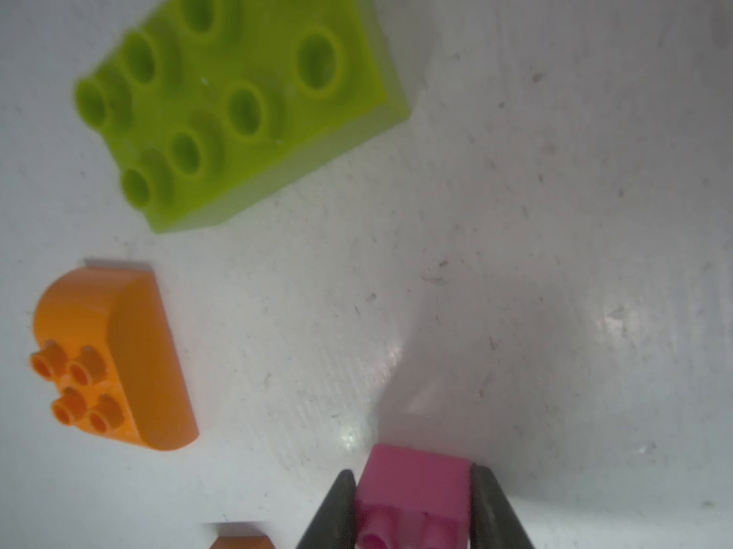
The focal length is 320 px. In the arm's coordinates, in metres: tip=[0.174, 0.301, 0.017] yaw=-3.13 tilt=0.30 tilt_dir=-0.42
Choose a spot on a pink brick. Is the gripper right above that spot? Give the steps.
Pink brick: at (411, 498)
Where the gripper would land: (410, 480)
Gap right in the image ≈ 0.003 m
Gap up in the image ≈ 0.008 m (measured in the arm's xy plane; from this camera angle, the point appears below the landing spot)
Image right, in the arm's axes = (cos(yaw), sin(yaw)) = (cos(-3.13), sin(-3.13)) = (-1.000, -0.012)
Image up, in the arm's axes = (-sin(yaw), cos(yaw)) = (0.012, -1.000)
Move = gap right × image right + gap up × image up = 0.003 × (-1.000, -0.012) + 0.008 × (0.012, -1.000) = (-0.003, -0.008) m
Goal = tip + move = (0.174, 0.301) + (-0.003, -0.008) = (0.171, 0.293) m
Distance to move = √((-0.003)² + (-0.008)²) = 0.009 m
Lined up (within 0.02 m)? 0.009 < 0.02, so yes
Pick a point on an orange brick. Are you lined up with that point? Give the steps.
Orange brick: at (115, 359)
Where the gripper would land: (410, 480)
Gap right in the image ≈ -0.088 m
Gap up in the image ≈ 0.031 m
Image right, in the arm's axes = (cos(yaw), sin(yaw)) = (cos(-3.13), sin(-3.13)) = (-1.000, -0.012)
Image up, in the arm's axes = (-sin(yaw), cos(yaw)) = (0.012, -1.000)
Move = gap right × image right + gap up × image up = -0.088 × (-1.000, -0.012) + 0.031 × (0.012, -1.000) = (0.088, -0.030) m
Goal = tip + move = (0.174, 0.301) + (0.088, -0.030) = (0.262, 0.271) m
Distance to move = √(0.088² + (-0.030)²) = 0.093 m
Lined up (within 0.02 m)? 0.093 ≥ 0.02, so no
